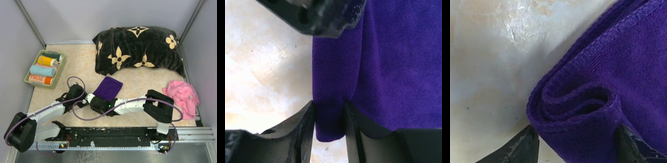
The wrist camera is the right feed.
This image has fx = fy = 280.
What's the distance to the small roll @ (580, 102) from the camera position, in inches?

Around 5.7 inches.

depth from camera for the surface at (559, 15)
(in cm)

Roughly 13.6 centimetres from the viewpoint.

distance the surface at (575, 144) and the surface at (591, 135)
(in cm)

That's roughly 0.9 centimetres.

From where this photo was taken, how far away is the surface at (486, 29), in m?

It's about 0.122 metres away.

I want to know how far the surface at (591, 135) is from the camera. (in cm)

About 14.1 centimetres from the camera.

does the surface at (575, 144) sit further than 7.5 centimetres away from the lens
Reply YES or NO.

YES

